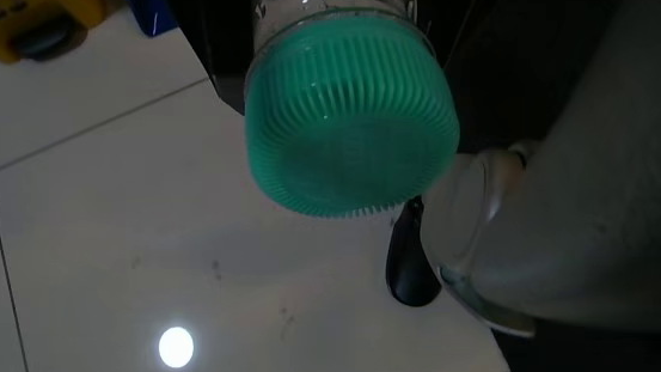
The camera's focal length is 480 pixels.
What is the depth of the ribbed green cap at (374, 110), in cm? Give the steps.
True size ≈ 2.9 cm
Opposite edges: (247, 130), (451, 99)
Size in pixels = √((451 − 247)² + (130 − 99)²) = 206 px
Distance from the camera = focal length × true size / size in pixels = 480 × 2.9 / 206 = 6.8 cm
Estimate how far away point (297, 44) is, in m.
0.07
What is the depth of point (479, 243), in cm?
25.6
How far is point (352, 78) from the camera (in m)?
0.06
